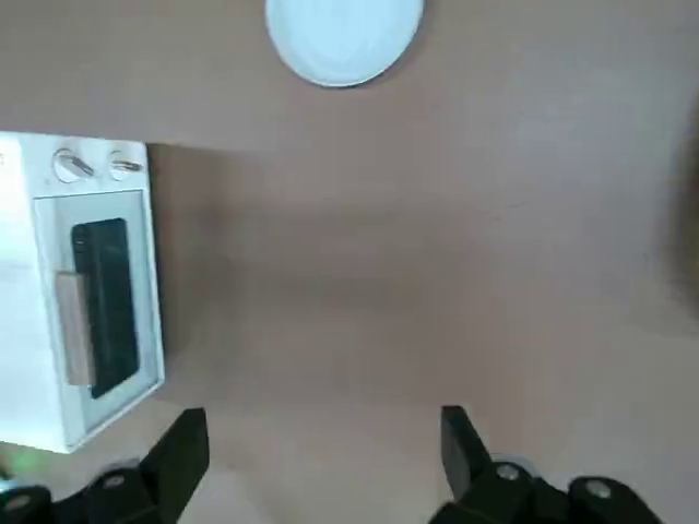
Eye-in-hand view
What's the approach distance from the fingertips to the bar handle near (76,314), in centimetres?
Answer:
30.3
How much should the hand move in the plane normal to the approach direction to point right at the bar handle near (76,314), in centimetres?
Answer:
29.4 left, 3.7 down
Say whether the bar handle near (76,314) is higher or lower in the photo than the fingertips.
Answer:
higher
